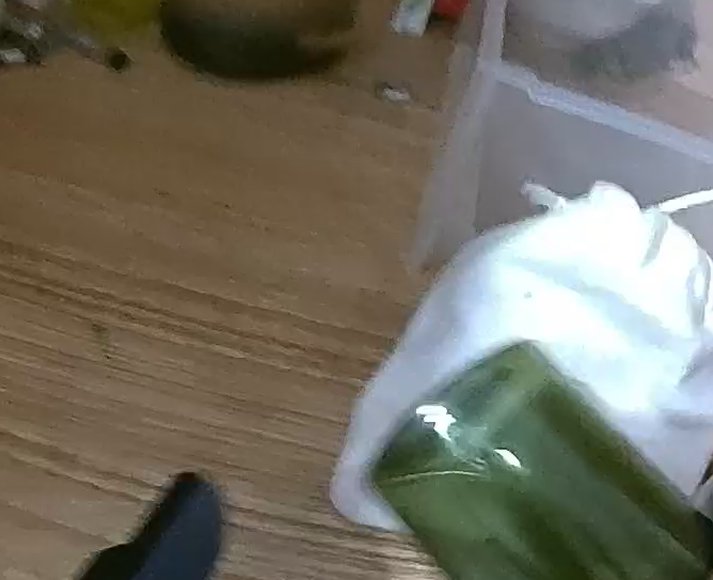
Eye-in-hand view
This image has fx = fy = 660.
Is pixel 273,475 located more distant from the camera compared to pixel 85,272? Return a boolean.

false

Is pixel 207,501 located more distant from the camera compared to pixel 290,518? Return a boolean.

false

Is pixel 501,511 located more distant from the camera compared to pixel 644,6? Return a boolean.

false

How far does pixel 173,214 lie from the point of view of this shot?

about 20.7 centimetres

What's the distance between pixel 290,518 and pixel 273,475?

about 1.2 centimetres

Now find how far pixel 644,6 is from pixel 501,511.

about 26.9 centimetres

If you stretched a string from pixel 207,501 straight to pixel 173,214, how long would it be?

about 12.6 centimetres

